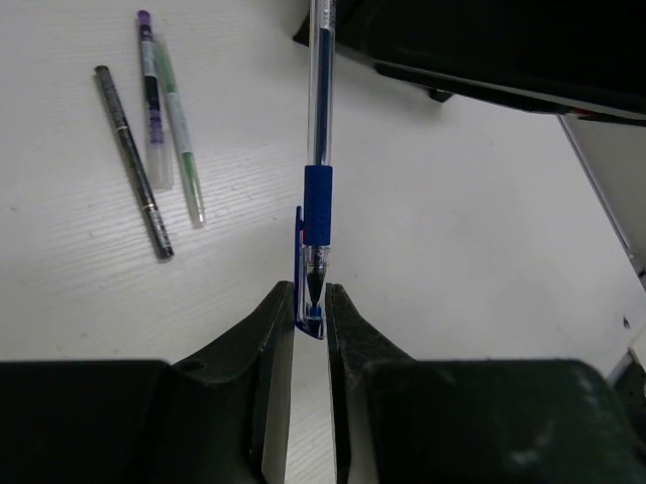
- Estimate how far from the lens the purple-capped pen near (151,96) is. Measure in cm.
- 28.1cm
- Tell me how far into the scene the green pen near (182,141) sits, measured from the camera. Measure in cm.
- 28.4cm
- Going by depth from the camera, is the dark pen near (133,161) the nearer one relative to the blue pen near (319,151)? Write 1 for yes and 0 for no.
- 0
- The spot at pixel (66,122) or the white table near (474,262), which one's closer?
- the spot at pixel (66,122)
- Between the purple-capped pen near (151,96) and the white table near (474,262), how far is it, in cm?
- 33.0cm
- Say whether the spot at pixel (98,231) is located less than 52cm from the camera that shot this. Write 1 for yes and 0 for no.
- 1
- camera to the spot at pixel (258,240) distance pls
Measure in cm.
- 29.8cm
